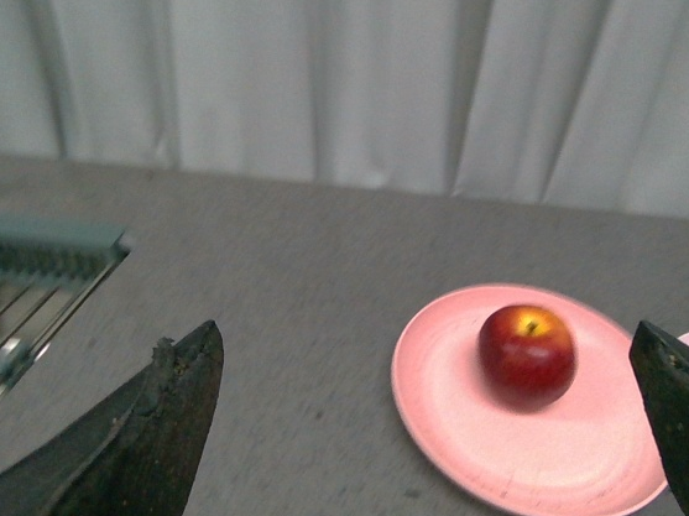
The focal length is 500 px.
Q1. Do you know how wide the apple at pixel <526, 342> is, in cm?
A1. 7.2 cm

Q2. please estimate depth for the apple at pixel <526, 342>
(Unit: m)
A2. 0.378 m

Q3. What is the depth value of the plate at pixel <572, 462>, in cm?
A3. 37.0 cm

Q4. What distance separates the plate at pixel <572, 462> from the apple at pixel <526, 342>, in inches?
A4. 3.8 in

